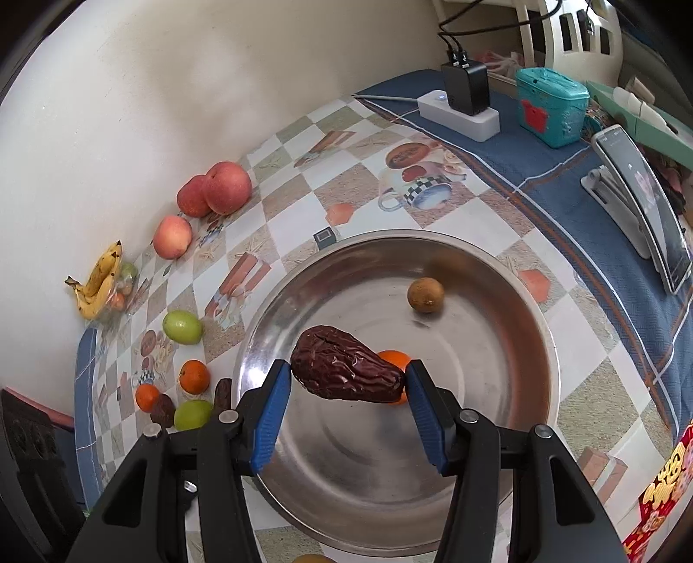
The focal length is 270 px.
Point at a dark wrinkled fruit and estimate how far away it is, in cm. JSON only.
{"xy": [330, 362], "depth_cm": 11.4}
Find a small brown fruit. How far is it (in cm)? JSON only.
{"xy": [424, 294], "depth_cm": 18.2}
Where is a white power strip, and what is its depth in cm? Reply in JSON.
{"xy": [482, 126], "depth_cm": 23.3}
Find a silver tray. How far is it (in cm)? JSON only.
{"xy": [350, 476], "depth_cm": 16.5}
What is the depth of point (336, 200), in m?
0.28
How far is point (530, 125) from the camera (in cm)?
21.7
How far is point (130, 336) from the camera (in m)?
0.36
